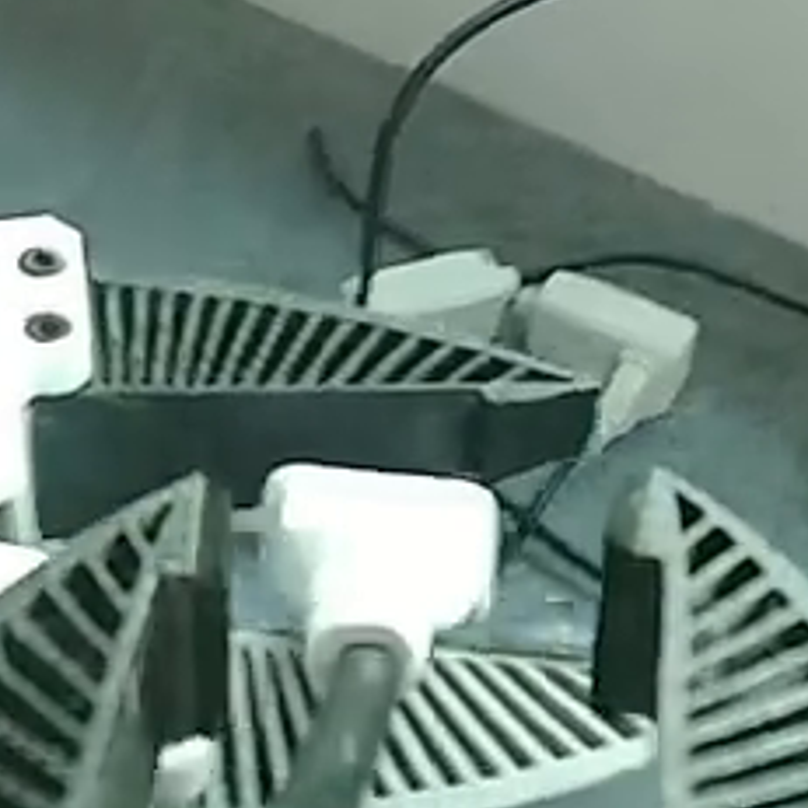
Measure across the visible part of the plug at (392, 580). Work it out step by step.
Real size ≈ 2.4 cm
Edges: (264, 566), (490, 591)
Size in the image = √((490 - 264)² + (591 - 566)²) = 227 px
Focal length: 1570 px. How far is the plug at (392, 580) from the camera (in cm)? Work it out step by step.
Distance = focal length · real size / size in the image = 1570 · 2.4 / 227 = 16.6 cm
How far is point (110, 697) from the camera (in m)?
0.097
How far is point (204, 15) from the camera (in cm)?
61.3
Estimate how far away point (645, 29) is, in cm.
57.8
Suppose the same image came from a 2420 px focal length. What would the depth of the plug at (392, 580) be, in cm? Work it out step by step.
Distance = focal length · real size / size in the image = 2420 · 2.4 / 227 = 25.6 cm
